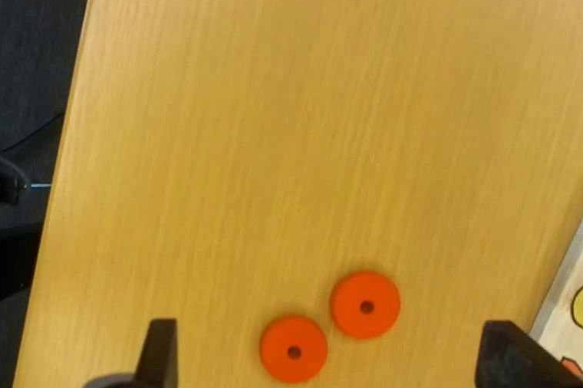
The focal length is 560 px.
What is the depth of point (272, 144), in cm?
29.9
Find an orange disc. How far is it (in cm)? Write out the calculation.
Location: (294, 341)
Endpoints: (260, 349), (327, 349)
Apparent size = 327 − 260 = 67 px
True size ≈ 3.6 cm
Distance = focal length × true size / apparent size = 560 × 3.6 / 67 = 30.1 cm
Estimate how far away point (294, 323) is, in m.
0.304
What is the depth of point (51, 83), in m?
1.270
